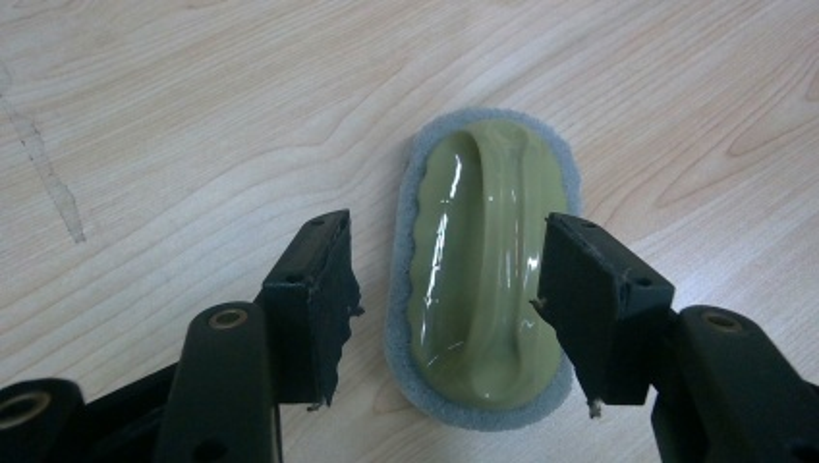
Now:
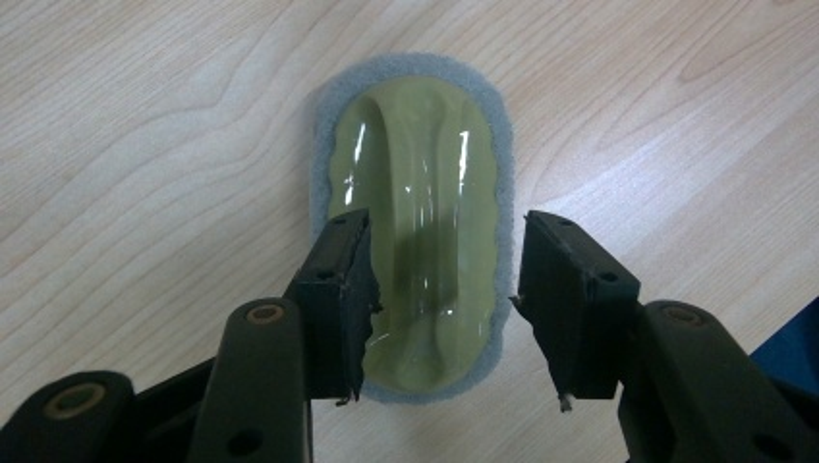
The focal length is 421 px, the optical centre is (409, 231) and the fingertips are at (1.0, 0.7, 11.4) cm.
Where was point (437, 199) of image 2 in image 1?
[523, 210]
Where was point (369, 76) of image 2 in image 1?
[458, 122]
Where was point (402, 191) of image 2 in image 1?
[488, 201]
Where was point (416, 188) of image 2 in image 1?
[502, 194]
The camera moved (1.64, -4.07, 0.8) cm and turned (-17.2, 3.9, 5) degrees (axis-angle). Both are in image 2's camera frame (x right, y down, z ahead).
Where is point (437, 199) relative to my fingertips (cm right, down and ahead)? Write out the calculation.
In image 1: (523, 210)
Lens distortion: small
Without the rotation = (523, 210) rotated by (17.2, -3.9, -5) degrees = (491, 69)
Parallax in y = 69 - 199 = -130 px
Pixels from centre = 69 - 231 = -162 px
Depth = (focal length * move down - pixels from centre * move ahead) / parallax = (421 * (-4.07) - (-162) * 0.8) / (-130) = (-1713.47 - (-129.6)) / (-130) = -1583.87 / (-130) = 12.2 cm
Right of the camera = (x - centre x) * depth / focal length = (437 - 409) * 12.2 / 421 = 0.8 cm
Down from the camera = (y - centre y) * depth / focal length = (199 - 231) * 12.2 / 421 = -0.9 cm
From the fingertips = (right, down, depth) - fingertips = (0.8, -0.9, 12.2) - (1.0, 0.7, 11.4) = (-0.2, -1.6, 0.8) cm
Between the fingers? maybe
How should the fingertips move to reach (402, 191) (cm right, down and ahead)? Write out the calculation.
In image 1: (488, 201)
Lens distortion: small
Without the rotation = (488, 201) rotated by (17.2, -3.9, -5) degrees = (454, 62)
Parallax in y = 62 - 191 = -129 px
Pixels from centre = 62 - 231 = -169 px
Depth = (focal length * move down - pixels from centre * move ahead) / parallax = (421 * (-4.07) - (-169) * 0.8) / (-129) = (-1713.47 - (-135.2)) / (-129) = -1578.27 / (-129) = 12.2 cm
Right of the camera = (x - centre x) * depth / focal length = (402 - 409) * 12.2 / 421 = -0.2 cm
Down from the camera = (y - centre y) * depth / focal length = (191 - 231) * 12.2 / 421 = -1.2 cm
From the fingertips = (right, down, depth) - fingertips = (-0.2, -1.2, 12.2) - (1.0, 0.7, 11.4) = (-1.2, -1.9, 0.8) cm
Between the fingers? maybe
